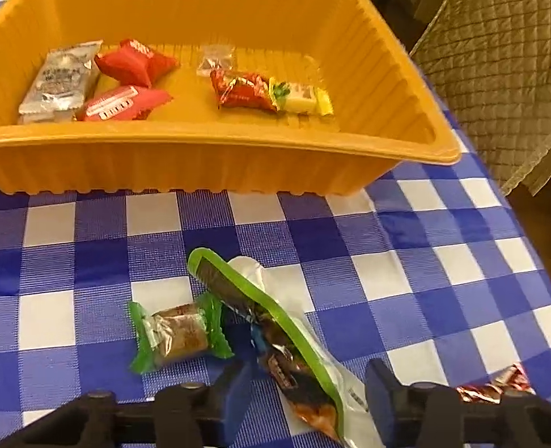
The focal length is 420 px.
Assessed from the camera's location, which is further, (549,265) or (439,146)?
(549,265)

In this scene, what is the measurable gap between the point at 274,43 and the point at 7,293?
27.1 cm

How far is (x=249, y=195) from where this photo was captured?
23.6 cm

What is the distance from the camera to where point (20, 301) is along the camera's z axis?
0.171 m

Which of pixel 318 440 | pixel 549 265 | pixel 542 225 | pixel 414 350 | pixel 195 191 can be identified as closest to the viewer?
pixel 318 440

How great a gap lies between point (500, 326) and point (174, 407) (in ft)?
0.655

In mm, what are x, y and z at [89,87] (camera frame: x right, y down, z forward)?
(-122, -91, 250)

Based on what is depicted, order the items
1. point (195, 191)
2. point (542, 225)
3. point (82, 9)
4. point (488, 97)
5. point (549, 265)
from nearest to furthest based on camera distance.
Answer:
point (195, 191) < point (82, 9) < point (488, 97) < point (549, 265) < point (542, 225)

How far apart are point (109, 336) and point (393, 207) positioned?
177mm

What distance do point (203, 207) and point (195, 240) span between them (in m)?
0.022

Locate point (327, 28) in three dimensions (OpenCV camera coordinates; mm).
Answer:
(40, -163, 322)

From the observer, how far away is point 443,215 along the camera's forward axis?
26.0cm

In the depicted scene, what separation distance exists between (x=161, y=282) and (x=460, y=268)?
168mm

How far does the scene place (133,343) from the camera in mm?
172

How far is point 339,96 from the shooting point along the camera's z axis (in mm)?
296

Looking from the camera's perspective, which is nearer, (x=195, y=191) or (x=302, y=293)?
(x=302, y=293)

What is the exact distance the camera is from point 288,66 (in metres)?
0.326

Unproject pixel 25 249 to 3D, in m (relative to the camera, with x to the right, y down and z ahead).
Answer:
(-0.127, 0.010, 0.187)

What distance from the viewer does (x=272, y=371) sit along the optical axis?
0.164 metres

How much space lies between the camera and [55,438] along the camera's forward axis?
73mm

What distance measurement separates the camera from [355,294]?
8.23 inches

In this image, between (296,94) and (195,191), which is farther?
(296,94)
